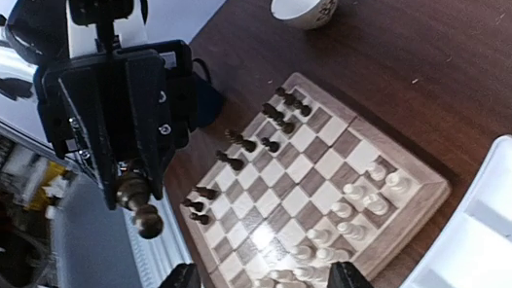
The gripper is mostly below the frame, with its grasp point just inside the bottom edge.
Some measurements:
Operator: The board at (283, 194) within 0.1 m of the fingers' ends?
A. No B. Yes
Robot: A. No
Operator: does the gripper need to shift left to line up with the dark brown pawn at (197, 205)
A. No B. Yes
Robot: B. Yes
Operator: Tell me whether the white two-compartment tray at (489, 280) is left or right of the end effector.
A. left B. right
Robot: B. right
Operator: In the picture from the camera on the wrist, what's the up/down difference between the white two-compartment tray at (489, 280) and the gripper's direction line?
A. down by 0.154 m B. up by 0.154 m
Robot: A. down by 0.154 m
Operator: how far forward must the claw go to be level with the dark brown pawn at (197, 205)
A. 0.310 m B. 0.631 m C. 0.152 m
Robot: A. 0.310 m
